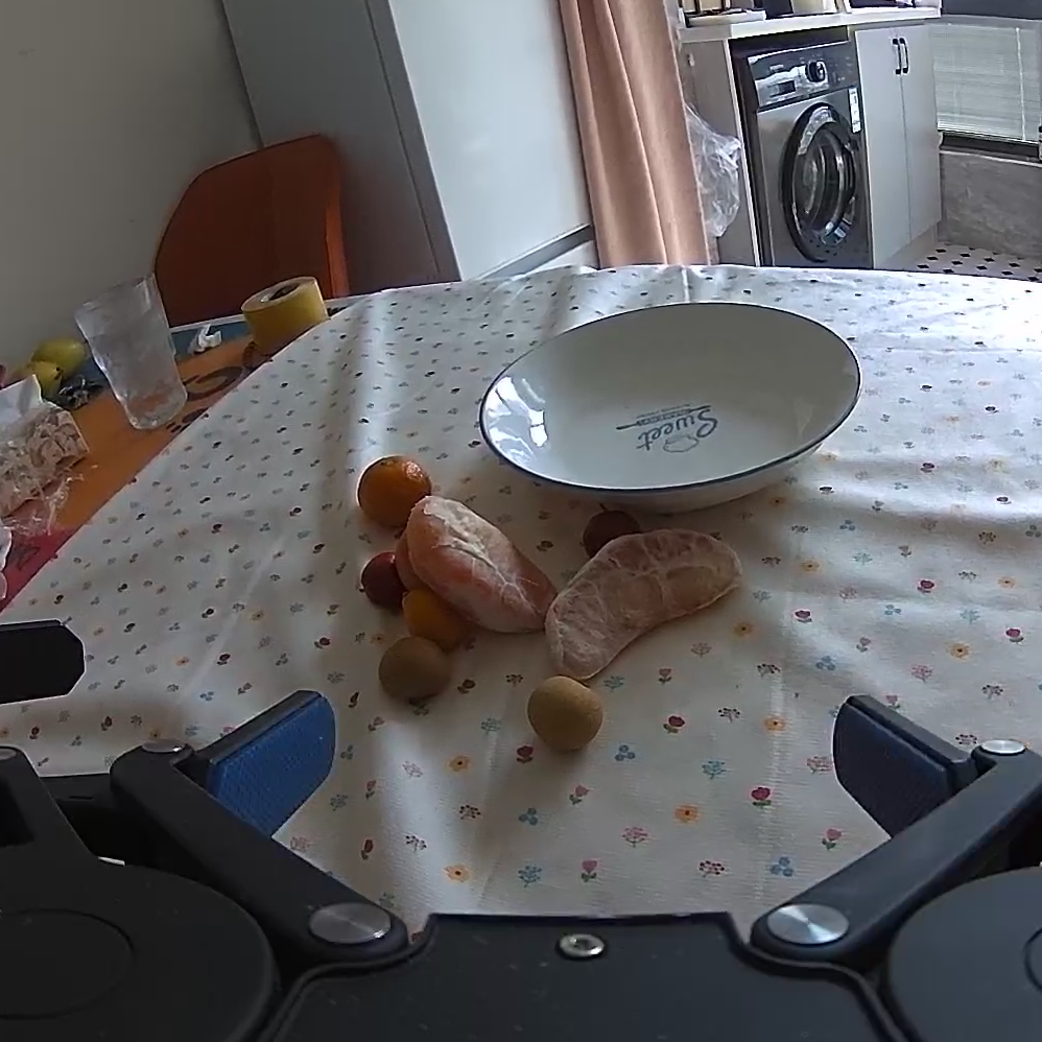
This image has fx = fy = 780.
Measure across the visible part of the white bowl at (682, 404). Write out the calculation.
Actual size ≈ 19.8 cm
Opposite edges: (484, 440), (859, 377)
Size in the image = √((859 − 484)² + (440 − 377)²) = 380 px
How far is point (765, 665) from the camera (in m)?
0.292
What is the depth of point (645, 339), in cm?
48.6
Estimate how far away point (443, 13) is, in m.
1.013
